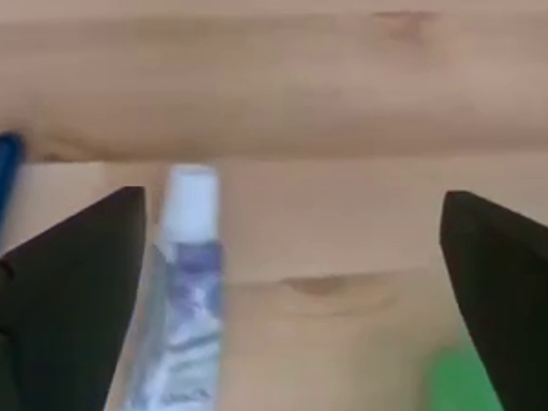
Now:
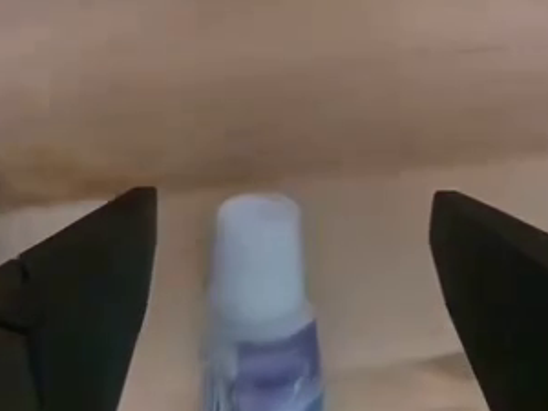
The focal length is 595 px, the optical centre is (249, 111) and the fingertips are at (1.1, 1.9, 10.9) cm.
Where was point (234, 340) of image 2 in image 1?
[173, 241]
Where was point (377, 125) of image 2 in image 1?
[266, 129]
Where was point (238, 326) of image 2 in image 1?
[176, 233]
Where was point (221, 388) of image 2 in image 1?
[163, 267]
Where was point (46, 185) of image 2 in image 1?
[65, 149]
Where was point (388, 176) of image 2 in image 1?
[270, 160]
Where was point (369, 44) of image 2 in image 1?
[263, 83]
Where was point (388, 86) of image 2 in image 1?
[273, 108]
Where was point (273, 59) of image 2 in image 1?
[206, 85]
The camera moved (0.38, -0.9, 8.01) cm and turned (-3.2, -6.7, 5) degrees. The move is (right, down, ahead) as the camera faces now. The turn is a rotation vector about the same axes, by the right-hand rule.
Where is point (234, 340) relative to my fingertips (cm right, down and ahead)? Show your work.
In image 1: (173, 241)
Lens distortion: small
Without the rotation = (173, 241) rotated by (3.2, 6.7, -5) degrees = (253, 209)
Disparity in y = 209 - 340 = -131 px
Pixels from centre = 209 - 111 = 98 px
Depth = (focal length × move down - pixels from centre × move ahead) / disparity = (595 × (-0.9) - 98 × 8.01) / (-131) = (-535.5 - 784.98) / (-131) = -1320.48 / (-131) = 10.1 cm
Right of the camera = (x - centre x) × depth / focal length = (234 - 249) × 10.1 / 595 = -0.3 cm
Down from the camera = (y - centre y) × depth / focal length = (340 - 111) × 10.1 / 595 = 3.9 cm
Offset = (right, down, depth) - fingertips = (-0.3, 3.9, 10.1) - (1.1, 1.9, 10.9) = (-1.4, 2.0, -0.8) cm
Between the fingers? maybe
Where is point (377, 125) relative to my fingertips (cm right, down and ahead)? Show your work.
In image 1: (266, 129)
Lens distortion: small
Without the rotation = (266, 129) rotated by (3.2, 6.7, -5) degrees = (336, 91)
Disparity in x = 336 - 377 = -41 px
Pixels from centre = 336 - 249 = 87 px
Depth = (focal length × move right - pixels from centre × move ahead) / disparity = (595 × 0.38 - 87 × 8.01) / (-41) = (226.1 - 696.87) / (-41) = -470.77 / (-41) = 11.5 cm
Right of the camera = (x - centre x) × depth / focal length = (377 - 249) × 11.5 / 595 = 2.5 cm
Down from the camera = (y - centre y) × depth / focal length = (125 - 111) × 11.5 / 595 = 0.3 cm
Offset = (right, down, depth) - fingertips = (2.5, 0.3, 11.5) - (1.1, 1.9, 10.9) = (1.4, -1.6, 0.6) cm
Between the fingers? maybe
